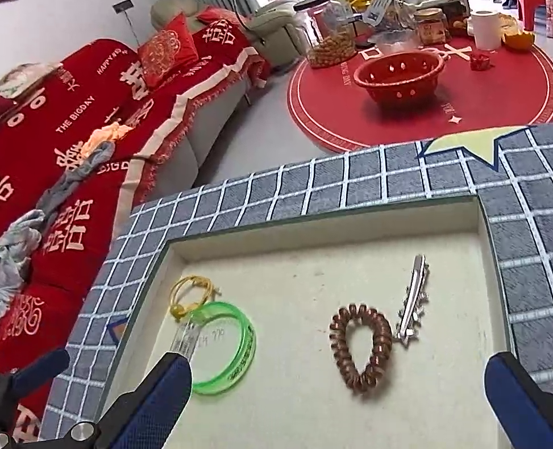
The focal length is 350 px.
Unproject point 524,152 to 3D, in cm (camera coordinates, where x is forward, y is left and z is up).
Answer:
(26.5, -22.9, 7.5)

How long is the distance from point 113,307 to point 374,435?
333 millimetres

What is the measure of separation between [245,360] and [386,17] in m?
1.052

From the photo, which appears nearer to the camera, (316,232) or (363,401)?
(363,401)

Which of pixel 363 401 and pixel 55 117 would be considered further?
pixel 55 117

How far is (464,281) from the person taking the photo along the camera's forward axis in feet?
0.693

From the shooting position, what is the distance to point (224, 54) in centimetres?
184.5

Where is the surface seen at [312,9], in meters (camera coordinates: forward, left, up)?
(0.868, -0.075, 0.621)

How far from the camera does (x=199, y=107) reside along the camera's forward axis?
59.62 inches

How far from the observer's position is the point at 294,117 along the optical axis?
0.790 m

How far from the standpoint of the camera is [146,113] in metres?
1.462

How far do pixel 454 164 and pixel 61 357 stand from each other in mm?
377

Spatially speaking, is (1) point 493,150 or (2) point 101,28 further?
(2) point 101,28

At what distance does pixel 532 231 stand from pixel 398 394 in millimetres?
158

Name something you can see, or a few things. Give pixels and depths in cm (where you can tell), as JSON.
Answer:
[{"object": "green bangle", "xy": [227, 349]}, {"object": "silver hair clip", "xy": [413, 298], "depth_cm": 21.3}, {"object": "brown spiral hair tie", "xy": [364, 346]}, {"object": "yellow cord bracelet", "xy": [193, 295]}]

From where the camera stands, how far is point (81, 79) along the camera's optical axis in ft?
5.373

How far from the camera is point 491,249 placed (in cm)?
18.5

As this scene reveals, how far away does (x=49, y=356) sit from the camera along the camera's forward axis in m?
0.209
